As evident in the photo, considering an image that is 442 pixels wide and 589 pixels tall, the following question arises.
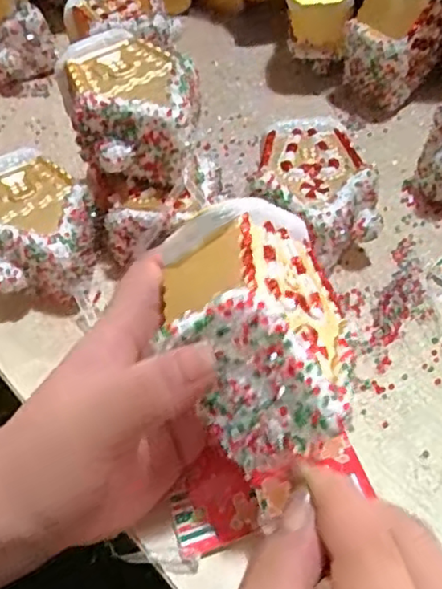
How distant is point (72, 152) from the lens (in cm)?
42.1

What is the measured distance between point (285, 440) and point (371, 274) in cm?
16.1

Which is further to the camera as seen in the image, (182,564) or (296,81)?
(296,81)

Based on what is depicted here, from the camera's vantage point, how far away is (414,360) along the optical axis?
0.979 ft

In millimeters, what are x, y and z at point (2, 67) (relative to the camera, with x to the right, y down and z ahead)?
(-154, -161, 433)

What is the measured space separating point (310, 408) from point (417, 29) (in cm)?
28.3

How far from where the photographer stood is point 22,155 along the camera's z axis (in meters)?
0.34

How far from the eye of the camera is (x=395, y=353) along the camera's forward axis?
301 millimetres

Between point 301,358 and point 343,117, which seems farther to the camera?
point 343,117

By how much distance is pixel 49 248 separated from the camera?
292 mm

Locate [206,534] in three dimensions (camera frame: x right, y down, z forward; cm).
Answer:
(-0.5, 9.5, 24.8)

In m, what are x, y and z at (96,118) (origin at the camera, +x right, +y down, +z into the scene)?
(-0.059, -0.084, 0.290)

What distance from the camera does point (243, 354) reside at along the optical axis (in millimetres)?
191

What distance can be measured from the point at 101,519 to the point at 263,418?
80 mm

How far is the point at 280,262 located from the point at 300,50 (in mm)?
264

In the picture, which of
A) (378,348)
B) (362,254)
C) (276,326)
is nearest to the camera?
(276,326)

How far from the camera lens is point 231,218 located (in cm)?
20.9

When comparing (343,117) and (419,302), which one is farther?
(343,117)

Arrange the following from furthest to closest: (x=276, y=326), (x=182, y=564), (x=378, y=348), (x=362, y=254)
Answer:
(x=362, y=254) → (x=378, y=348) → (x=182, y=564) → (x=276, y=326)

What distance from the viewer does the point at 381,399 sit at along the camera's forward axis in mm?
287

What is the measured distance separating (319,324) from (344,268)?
133mm

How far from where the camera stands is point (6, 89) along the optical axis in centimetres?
44.8
